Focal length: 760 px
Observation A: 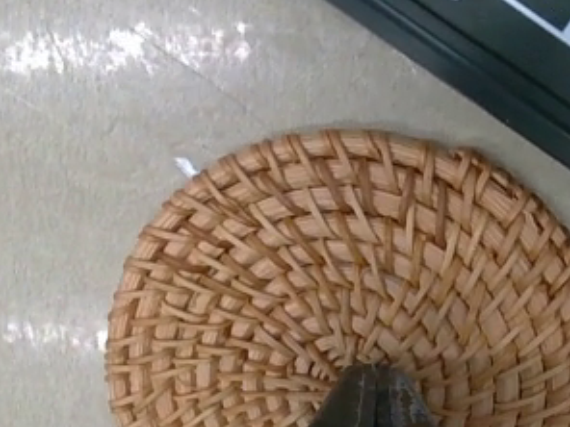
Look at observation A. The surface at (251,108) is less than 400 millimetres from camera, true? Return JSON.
{"value": true}

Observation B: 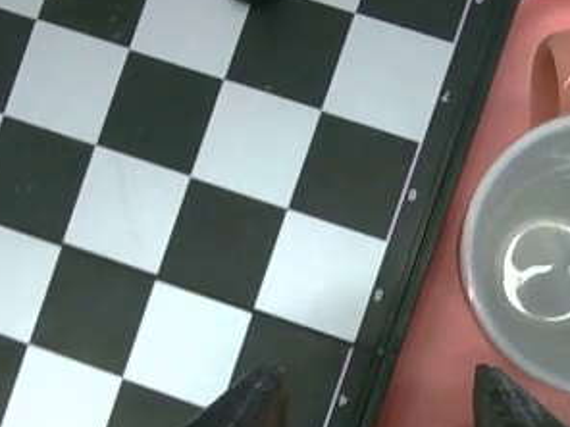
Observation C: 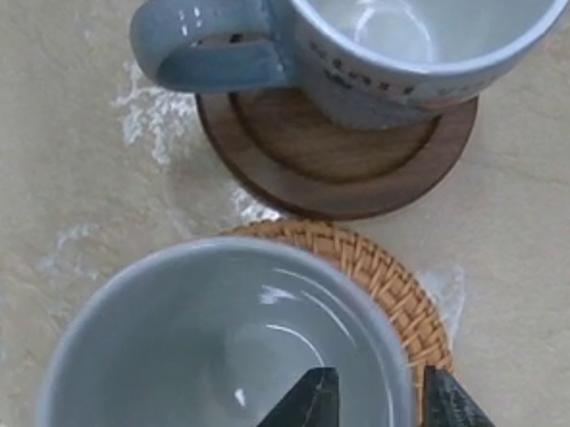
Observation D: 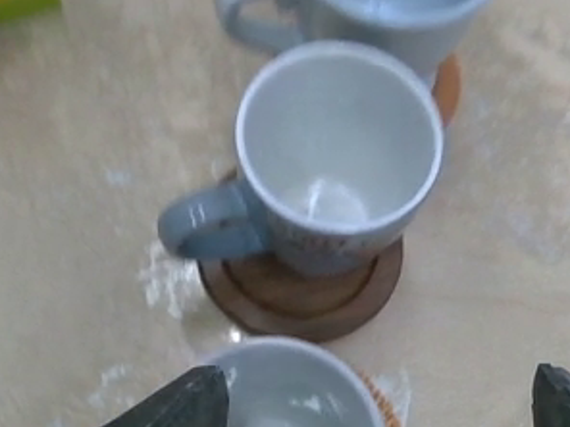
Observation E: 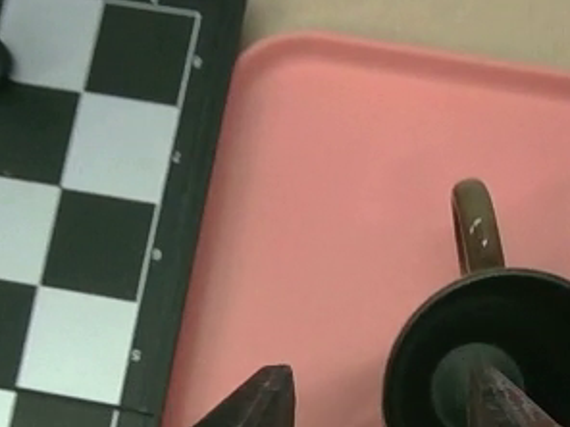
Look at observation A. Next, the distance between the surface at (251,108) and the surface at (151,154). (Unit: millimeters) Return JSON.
{"value_mm": 23}

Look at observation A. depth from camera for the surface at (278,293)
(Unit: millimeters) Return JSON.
{"value_mm": 152}

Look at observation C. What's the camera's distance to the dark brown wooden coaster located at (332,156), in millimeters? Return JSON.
{"value_mm": 237}

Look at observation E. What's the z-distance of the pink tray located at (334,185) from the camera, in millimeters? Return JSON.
{"value_mm": 282}

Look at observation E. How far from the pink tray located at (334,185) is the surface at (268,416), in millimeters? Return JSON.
{"value_mm": 174}

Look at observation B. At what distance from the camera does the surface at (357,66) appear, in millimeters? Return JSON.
{"value_mm": 262}

